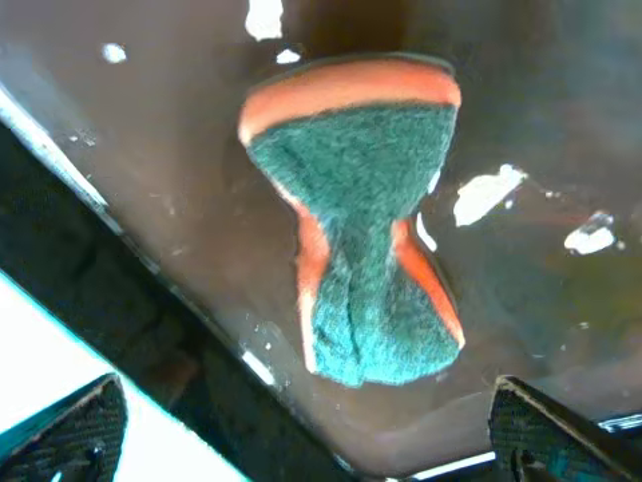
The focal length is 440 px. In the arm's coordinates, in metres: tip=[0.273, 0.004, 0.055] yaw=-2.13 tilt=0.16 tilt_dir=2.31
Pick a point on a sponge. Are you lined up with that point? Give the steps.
Sponge: pixel (347, 125)
Going straight down, the gripper lands at: (312, 281)
Error right in the picture: about 0.008 m
Error up in the picture: about 0.050 m
Picture right, in the arm's axes = (cos(yaw), sin(yaw)) = (cos(-2.13), sin(-2.13)) = (-0.531, -0.848)
Picture up, in the arm's axes = (-sin(yaw), cos(yaw)) = (0.848, -0.531)
Move = error right * picture right + error up * picture up = 0.008 * (-0.531, -0.848) + 0.050 * (0.848, -0.531) = (0.038, -0.033) m
Target = tip + move = (0.273, 0.004) + (0.038, -0.033) = (0.311, -0.029) m
Length of the move = sqrt(0.038^2 + (-0.033)^2) = 0.050 m
Lined up (within 0.02 m)? 0.050 >= 0.02, so no
